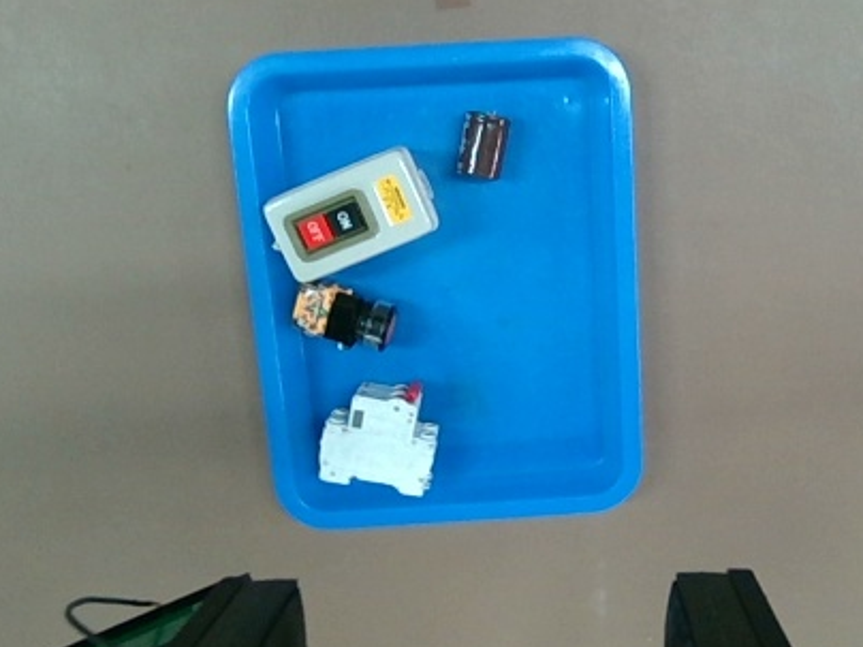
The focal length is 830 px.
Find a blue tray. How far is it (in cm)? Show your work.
Pixel: (515, 300)
Edge pixels: (425, 45), (454, 520)
Apparent size = sqrt((454 - 425)^2 + (520 - 45)^2) = 476 px
Real size: about 33.1 cm
Distance from the camera = focal length * real size / apparent size = 830 * 33.1 / 476 = 57.7 cm
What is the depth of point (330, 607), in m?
0.65
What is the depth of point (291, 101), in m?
0.56
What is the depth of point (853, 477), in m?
0.64
